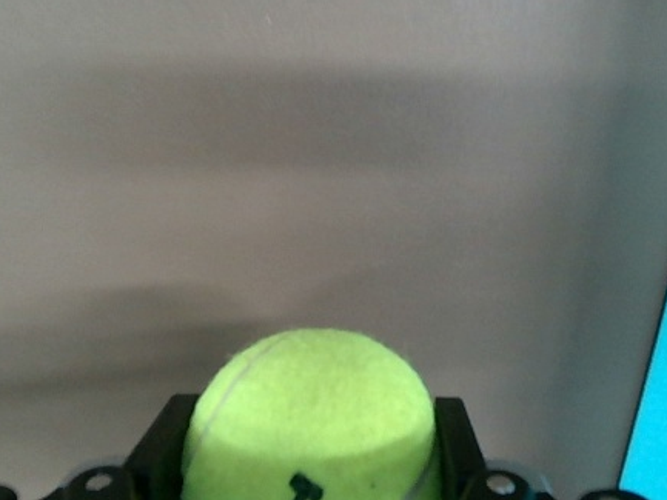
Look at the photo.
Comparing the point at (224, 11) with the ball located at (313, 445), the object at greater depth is the point at (224, 11).
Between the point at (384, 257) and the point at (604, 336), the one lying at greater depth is the point at (604, 336).
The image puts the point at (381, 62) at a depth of 18.1 cm.
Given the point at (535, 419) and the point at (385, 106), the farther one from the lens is the point at (535, 419).
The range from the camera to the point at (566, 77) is 20.3 cm.
